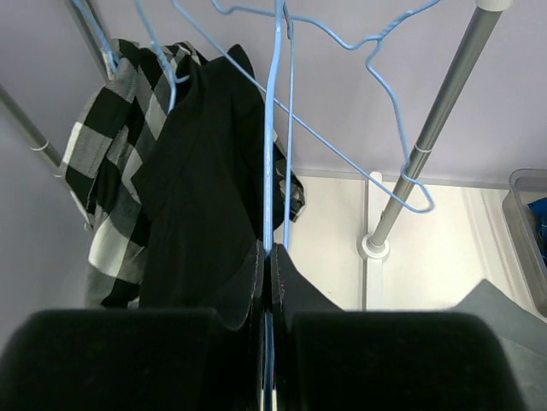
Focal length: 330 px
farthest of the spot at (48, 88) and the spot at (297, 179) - The spot at (297, 179).
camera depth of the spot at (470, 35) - 11.1 inches.
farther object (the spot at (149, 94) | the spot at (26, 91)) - The spot at (26, 91).
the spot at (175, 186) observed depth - 12.5 inches.
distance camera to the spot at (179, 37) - 21.3 inches.
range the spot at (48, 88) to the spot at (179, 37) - 8.4 inches.
